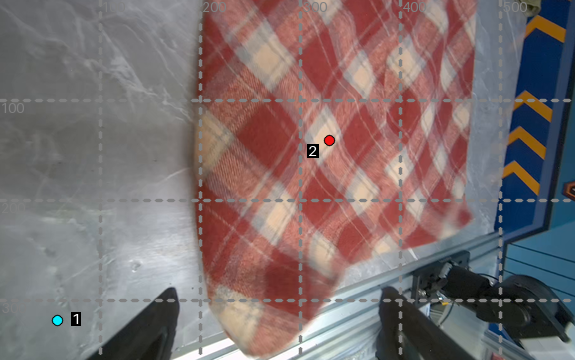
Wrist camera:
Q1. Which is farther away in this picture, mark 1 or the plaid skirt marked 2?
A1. The plaid skirt marked 2.

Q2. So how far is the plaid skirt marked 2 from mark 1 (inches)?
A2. 11 inches.

